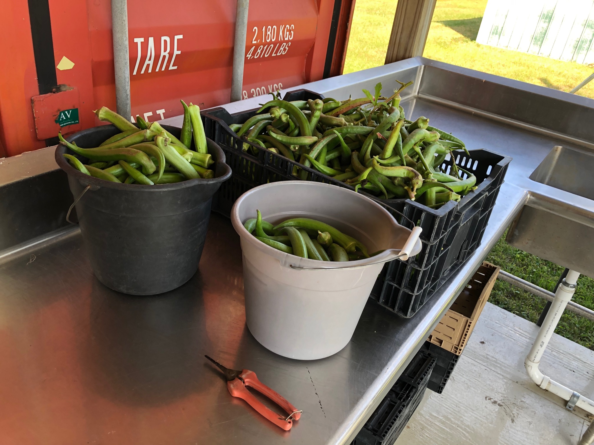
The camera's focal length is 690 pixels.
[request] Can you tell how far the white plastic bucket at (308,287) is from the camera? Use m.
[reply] 1.027 metres
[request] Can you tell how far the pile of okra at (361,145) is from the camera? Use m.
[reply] 1.402 metres
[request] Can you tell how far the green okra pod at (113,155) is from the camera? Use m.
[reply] 1.148 metres
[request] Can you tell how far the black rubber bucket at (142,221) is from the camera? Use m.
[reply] 1.099 metres
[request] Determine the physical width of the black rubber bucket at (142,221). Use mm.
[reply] 296 millimetres
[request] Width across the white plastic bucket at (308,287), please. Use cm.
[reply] 28.0 centimetres
